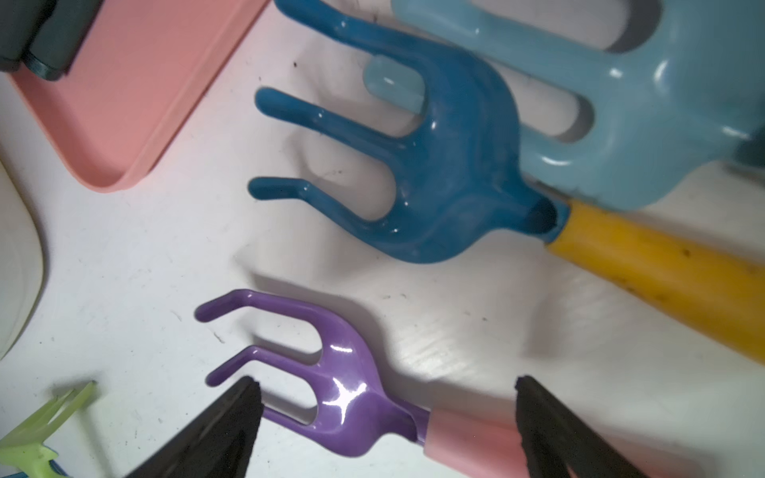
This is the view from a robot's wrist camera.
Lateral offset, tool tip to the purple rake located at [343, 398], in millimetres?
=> About 20 millimetres to the left.
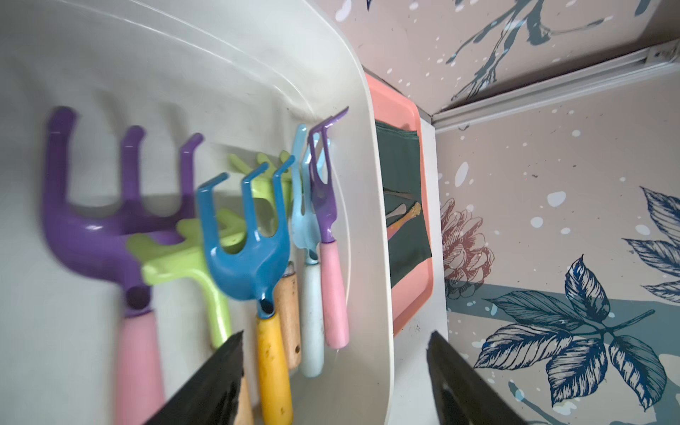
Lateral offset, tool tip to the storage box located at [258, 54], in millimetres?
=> About 68 millimetres to the left.
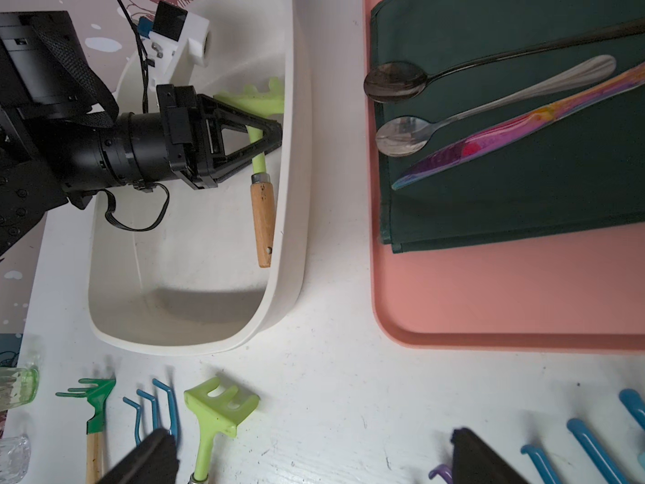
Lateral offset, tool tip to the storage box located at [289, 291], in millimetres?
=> About 18 millimetres to the left.
